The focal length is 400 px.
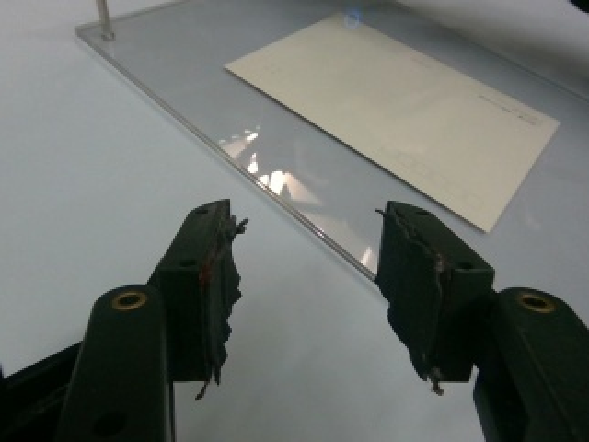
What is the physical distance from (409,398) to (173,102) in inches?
7.68

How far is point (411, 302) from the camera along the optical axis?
8.6 centimetres

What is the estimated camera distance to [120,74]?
9.48 inches

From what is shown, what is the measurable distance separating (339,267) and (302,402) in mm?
60

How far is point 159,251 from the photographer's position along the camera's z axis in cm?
16.8

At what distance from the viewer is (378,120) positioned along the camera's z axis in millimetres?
252

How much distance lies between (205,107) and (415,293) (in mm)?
187

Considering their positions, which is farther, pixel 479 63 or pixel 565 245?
pixel 479 63

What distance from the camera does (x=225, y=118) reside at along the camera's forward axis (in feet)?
0.754

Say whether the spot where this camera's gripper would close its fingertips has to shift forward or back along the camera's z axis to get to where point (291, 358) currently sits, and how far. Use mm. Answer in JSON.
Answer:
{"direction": "forward", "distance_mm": 39}

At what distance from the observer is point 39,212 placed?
0.557 ft

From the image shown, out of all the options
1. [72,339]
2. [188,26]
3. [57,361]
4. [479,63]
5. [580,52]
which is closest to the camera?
[57,361]

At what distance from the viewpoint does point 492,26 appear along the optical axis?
37.3cm

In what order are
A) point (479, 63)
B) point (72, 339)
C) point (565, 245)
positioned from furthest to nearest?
point (479, 63) > point (565, 245) > point (72, 339)

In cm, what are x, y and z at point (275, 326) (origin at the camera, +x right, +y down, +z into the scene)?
(-0.8, 4.2, 15.7)

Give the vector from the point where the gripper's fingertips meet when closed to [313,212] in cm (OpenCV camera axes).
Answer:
(0.6, -0.6, 8.5)

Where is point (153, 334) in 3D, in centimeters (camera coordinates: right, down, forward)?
(-2.2, 1.8, 6.2)

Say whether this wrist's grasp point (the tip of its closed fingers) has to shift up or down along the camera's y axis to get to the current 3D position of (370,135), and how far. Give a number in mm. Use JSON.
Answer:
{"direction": "up", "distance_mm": 53}

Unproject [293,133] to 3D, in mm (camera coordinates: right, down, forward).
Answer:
(-1, -51, 231)

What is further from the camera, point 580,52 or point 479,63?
point 580,52

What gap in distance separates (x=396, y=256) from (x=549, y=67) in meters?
0.333

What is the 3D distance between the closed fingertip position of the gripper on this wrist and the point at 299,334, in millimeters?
62

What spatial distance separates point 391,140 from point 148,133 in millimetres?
139

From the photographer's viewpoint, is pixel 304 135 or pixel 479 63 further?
pixel 479 63

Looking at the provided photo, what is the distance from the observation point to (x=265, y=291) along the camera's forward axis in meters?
0.166

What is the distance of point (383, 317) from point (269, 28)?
0.789 feet

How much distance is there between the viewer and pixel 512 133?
26.6 centimetres
